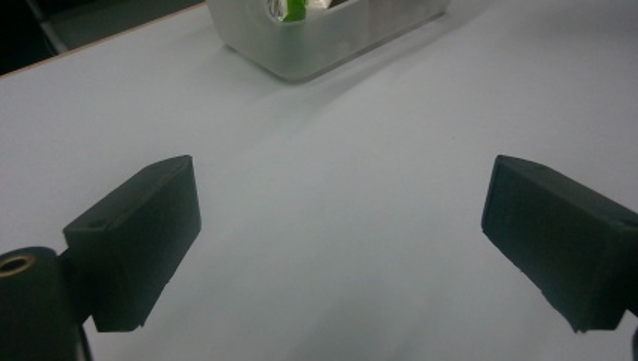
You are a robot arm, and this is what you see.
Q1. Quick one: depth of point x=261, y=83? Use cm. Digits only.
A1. 27.4

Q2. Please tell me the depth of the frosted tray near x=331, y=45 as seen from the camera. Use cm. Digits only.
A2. 25.8

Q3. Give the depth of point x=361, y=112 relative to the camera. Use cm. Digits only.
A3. 23.7

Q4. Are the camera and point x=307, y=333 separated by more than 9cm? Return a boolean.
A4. true

